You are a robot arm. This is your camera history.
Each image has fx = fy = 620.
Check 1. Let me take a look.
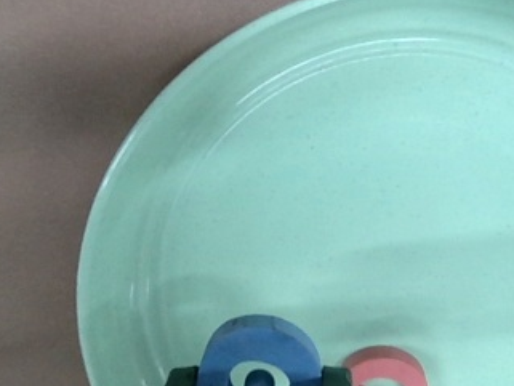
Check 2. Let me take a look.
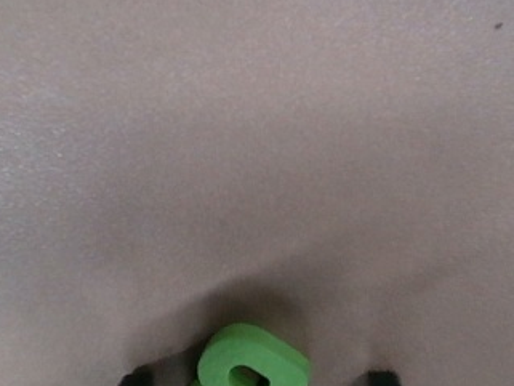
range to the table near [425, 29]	132 millimetres
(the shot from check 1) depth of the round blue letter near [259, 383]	152 millimetres
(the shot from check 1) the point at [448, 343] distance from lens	204 millimetres
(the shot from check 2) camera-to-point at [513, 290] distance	143 millimetres
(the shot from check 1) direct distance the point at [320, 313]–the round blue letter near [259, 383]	56 millimetres
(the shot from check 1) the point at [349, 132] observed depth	186 millimetres
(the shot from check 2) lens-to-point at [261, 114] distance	140 millimetres
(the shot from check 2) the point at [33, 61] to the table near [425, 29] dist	89 millimetres
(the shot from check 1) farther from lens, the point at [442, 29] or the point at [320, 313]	the point at [320, 313]
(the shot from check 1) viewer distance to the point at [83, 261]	178 millimetres
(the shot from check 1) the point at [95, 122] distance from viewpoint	195 millimetres
